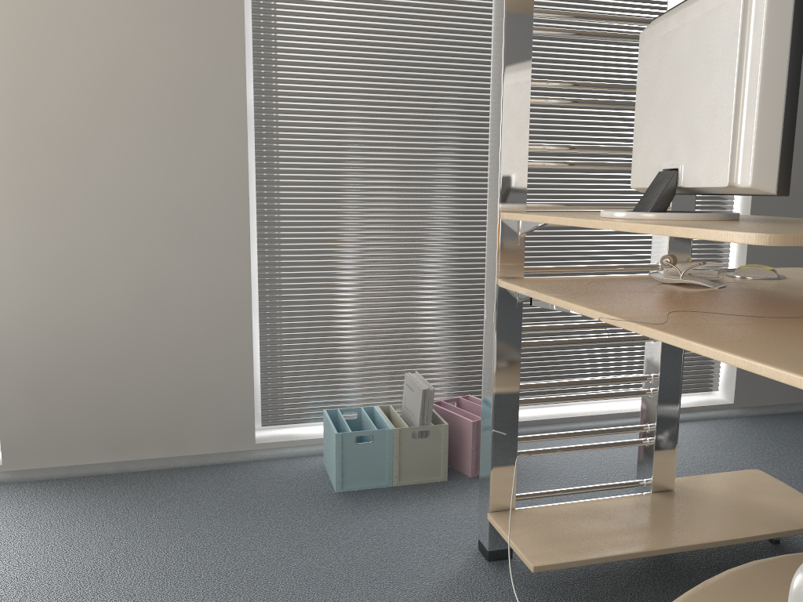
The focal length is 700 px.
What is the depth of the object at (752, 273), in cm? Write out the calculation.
Opposite edges: (727, 273), (784, 276)
Physical span ~ 14.3 cm
Span in pixels = sqrt((784 - 727)**2 + (276 - 273)**2) = 57 px
Distance = focal length * physical span / span in pixels = 700 * 14.3 / 57 = 175.6 cm
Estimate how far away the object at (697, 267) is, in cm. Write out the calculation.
Opposite edges: (660, 271), (722, 276)
Physical span ~ 15.0 cm
Span in pixels = sqrt((722 - 660)**2 + (276 - 271)**2) = 62 px
Distance = focal length * physical span / span in pixels = 700 * 15.0 / 62 = 169.4 cm
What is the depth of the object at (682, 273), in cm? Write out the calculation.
Opposite edges: (649, 274), (725, 285)
Physical span ~ 17.5 cm
Span in pixels = sqrt((725 - 649)**2 + (285 - 274)**2) = 77 px
Distance = focal length * physical span / span in pixels = 700 * 17.5 / 77 = 159.1 cm
